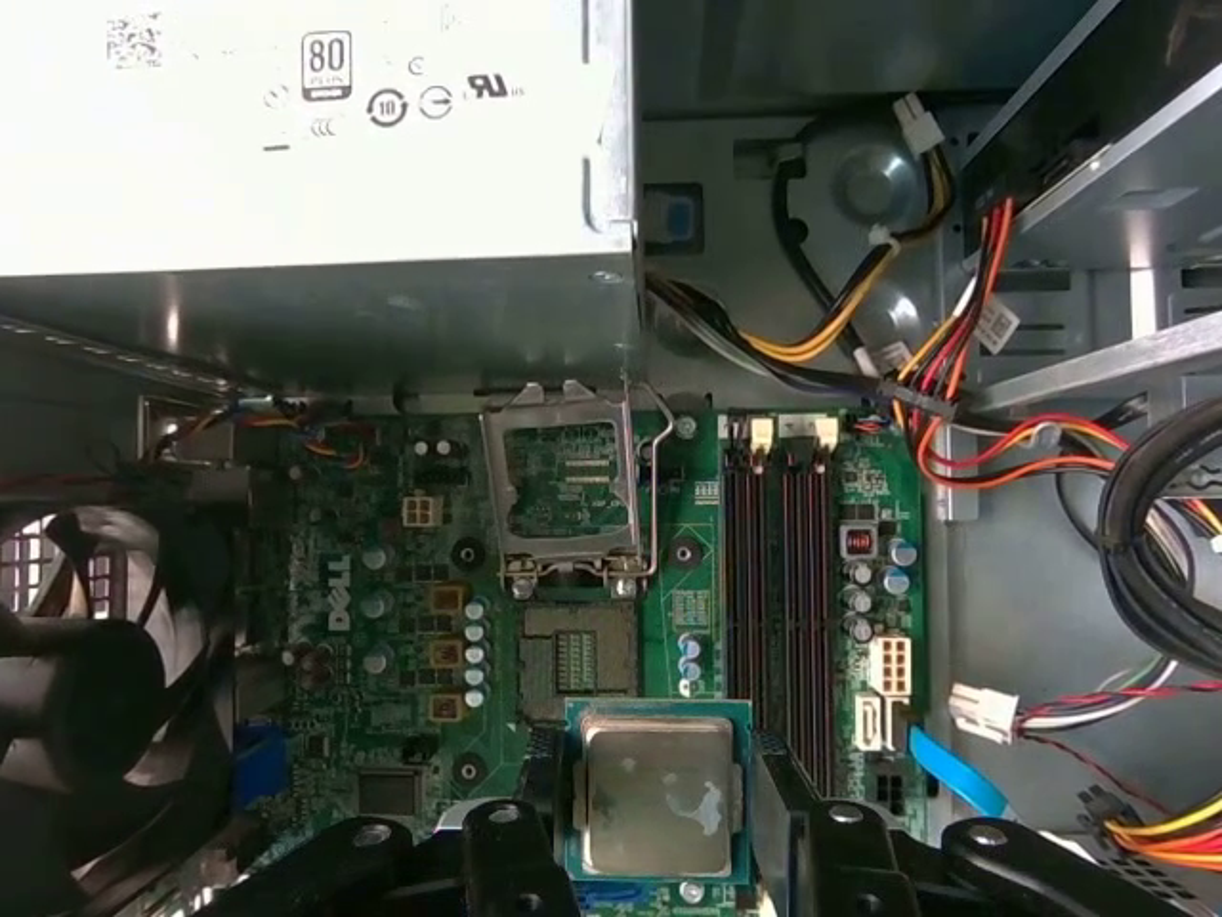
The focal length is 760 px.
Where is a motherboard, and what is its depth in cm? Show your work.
Location: (774, 593)
Edges: (284, 636), (922, 618)
Span in pixels = √((922 - 284)² + (636 - 618)²) = 638 px
True span ≈ 22.2 cm
Distance from the camera = focal length · true span / span in pixels = 760 · 22.2 / 638 = 26.4 cm
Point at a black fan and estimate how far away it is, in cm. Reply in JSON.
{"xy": [117, 654], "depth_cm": 17.2}
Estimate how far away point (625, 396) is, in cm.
23.8
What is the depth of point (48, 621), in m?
0.164
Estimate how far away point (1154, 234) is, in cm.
22.2
